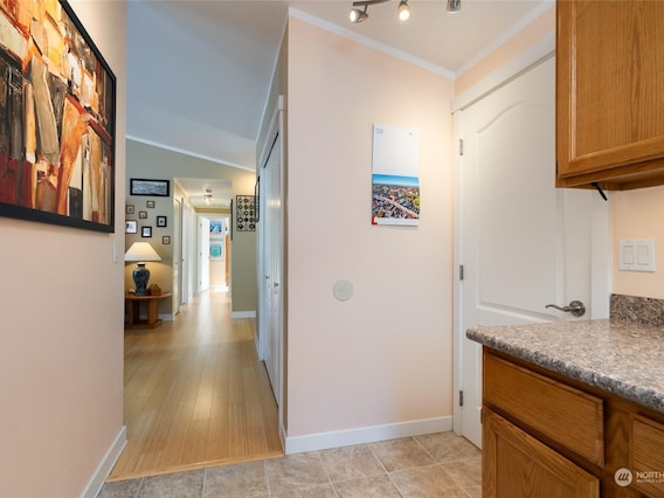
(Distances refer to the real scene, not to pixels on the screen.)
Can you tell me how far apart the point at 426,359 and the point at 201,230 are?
351 inches

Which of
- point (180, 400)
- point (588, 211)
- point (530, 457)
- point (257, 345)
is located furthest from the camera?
point (257, 345)

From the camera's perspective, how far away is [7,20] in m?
0.96

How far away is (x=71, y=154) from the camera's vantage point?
4.40ft

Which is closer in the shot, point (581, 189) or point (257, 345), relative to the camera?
point (581, 189)

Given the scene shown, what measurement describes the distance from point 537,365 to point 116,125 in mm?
2254

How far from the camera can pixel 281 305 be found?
2136 millimetres

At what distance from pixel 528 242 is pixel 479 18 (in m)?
1.20

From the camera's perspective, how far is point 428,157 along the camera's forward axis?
7.16 ft

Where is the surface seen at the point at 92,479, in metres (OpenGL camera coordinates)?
(-1.10, -1.06, -1.54)

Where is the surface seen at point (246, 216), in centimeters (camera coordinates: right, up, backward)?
(-150, 56, -590)

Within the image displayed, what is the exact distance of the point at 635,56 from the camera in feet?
3.21

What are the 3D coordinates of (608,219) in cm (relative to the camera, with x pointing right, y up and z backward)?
(108, 12, -134)

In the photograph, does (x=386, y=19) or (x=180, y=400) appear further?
(x=180, y=400)

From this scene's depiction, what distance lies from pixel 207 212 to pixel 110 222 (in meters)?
8.09

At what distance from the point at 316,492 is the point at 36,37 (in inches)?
83.3

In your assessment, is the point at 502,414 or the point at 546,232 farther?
the point at 546,232

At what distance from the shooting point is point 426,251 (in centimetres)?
217

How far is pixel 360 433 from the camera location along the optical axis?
6.66ft

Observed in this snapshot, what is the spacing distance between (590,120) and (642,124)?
0.15m

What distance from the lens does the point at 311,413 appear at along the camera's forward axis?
1959 millimetres

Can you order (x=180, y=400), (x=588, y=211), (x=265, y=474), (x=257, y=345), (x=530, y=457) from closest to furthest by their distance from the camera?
(x=530, y=457) < (x=588, y=211) < (x=265, y=474) < (x=180, y=400) < (x=257, y=345)

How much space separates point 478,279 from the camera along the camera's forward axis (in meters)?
2.01
